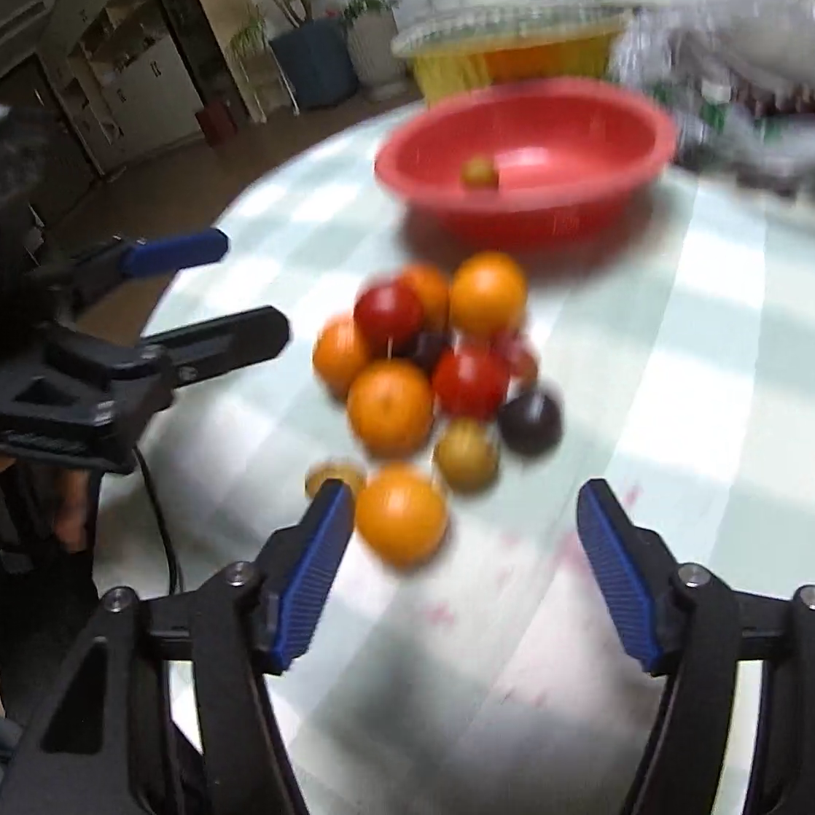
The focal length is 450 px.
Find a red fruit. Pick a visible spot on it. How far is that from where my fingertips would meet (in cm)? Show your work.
Where the fingertips would meet: at (466, 496), depth ~ 12.9 cm
Red fruit: at (470, 378), depth ~ 18.2 cm
Ahead = object depth - fingertip depth = 18.2 - 12.9 = 5.3 cm
Right of the fingertips ~ 0.2 cm
Down from the fingertips ~ -3.4 cm
Distance = sqrt(ahead**2 + right**2 + down**2) = sqrt(5.3**2 + 0.2**2 + (-3.4)**2) = 6.3 cm
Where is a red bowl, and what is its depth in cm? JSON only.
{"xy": [571, 148], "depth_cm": 30.9}
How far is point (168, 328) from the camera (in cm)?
30.9
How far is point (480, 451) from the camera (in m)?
0.166
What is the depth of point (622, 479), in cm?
16.8
